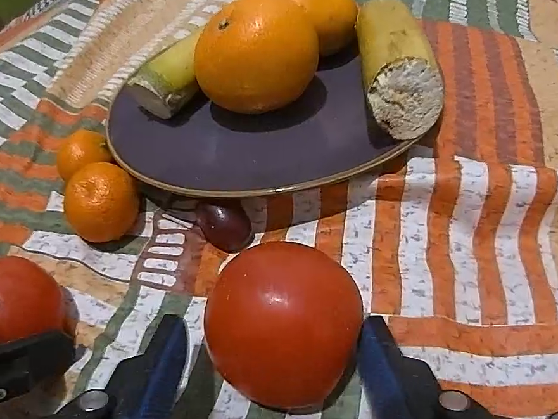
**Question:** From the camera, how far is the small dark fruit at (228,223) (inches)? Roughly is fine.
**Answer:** roughly 6 inches

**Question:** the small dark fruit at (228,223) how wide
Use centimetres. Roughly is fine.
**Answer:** roughly 2 centimetres

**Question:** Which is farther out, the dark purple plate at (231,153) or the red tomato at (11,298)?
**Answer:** the dark purple plate

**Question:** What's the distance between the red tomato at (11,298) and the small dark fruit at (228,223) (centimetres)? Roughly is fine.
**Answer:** roughly 9 centimetres

